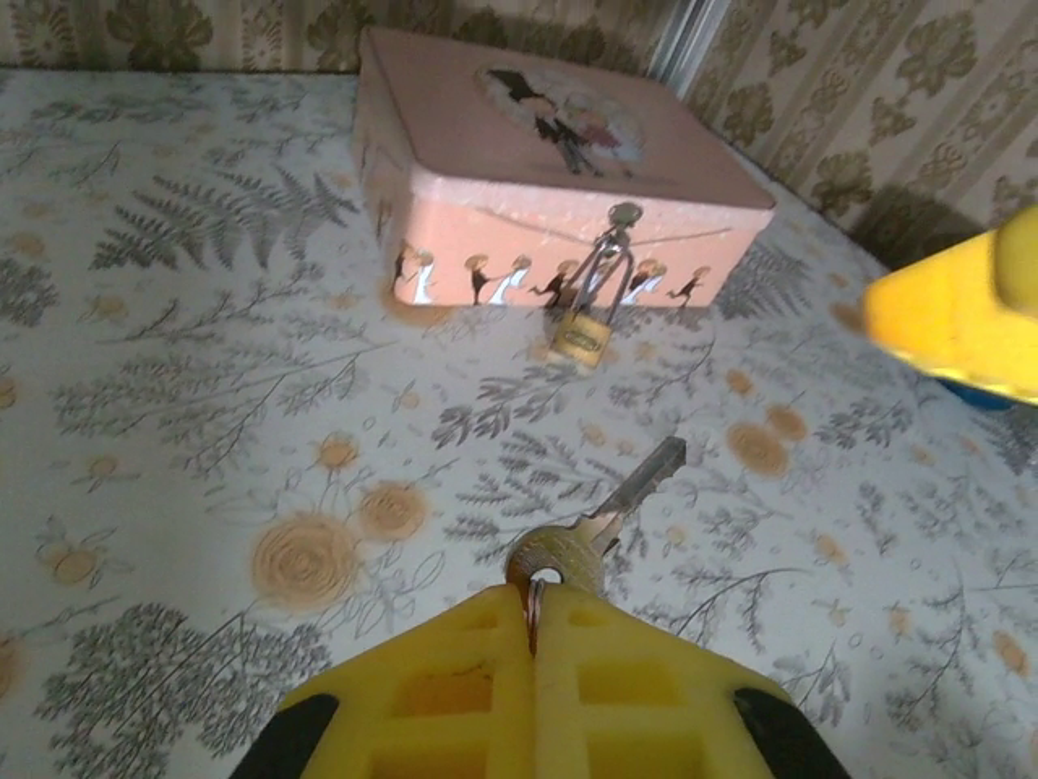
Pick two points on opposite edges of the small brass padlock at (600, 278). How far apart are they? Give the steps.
Physical size ≈ 9.4 cm
Endpoints: (571, 360), (627, 204)
Size in pixels = √((627 - 571)² + (360 - 204)²) = 166 px
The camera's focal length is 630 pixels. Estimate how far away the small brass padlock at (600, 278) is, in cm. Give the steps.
Distance = focal length × physical size / size in pixels = 630 × 9.4 / 166 = 35.7 cm
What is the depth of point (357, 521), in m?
0.267
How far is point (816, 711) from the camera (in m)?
0.273
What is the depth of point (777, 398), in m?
0.417
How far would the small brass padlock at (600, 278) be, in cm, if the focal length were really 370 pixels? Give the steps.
Distance = focal length × physical size / size in pixels = 370 × 9.4 / 166 = 21.0 cm
